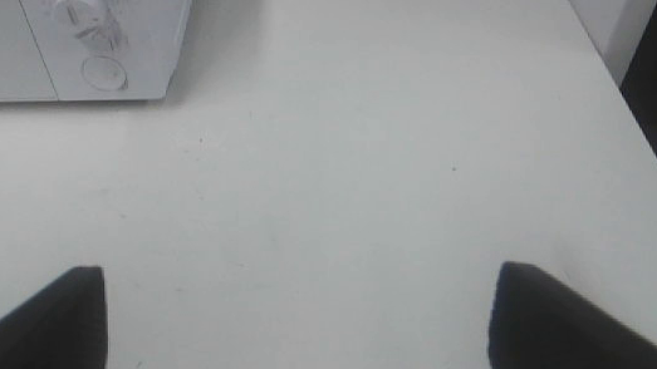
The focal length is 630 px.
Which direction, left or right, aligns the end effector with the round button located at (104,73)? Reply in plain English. In this image, the round button located at (104,73) sits on the gripper's left.
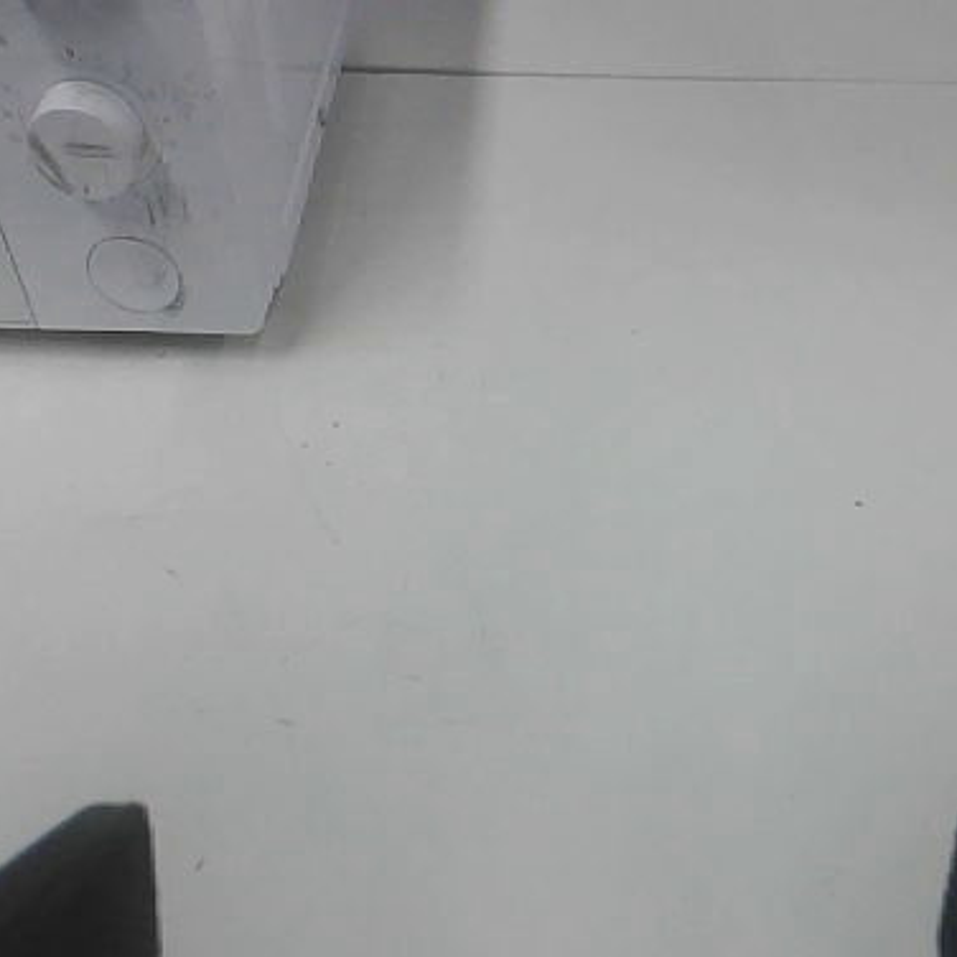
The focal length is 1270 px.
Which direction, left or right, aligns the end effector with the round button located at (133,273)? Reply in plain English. In this image, the round button located at (133,273) sits on the gripper's left.
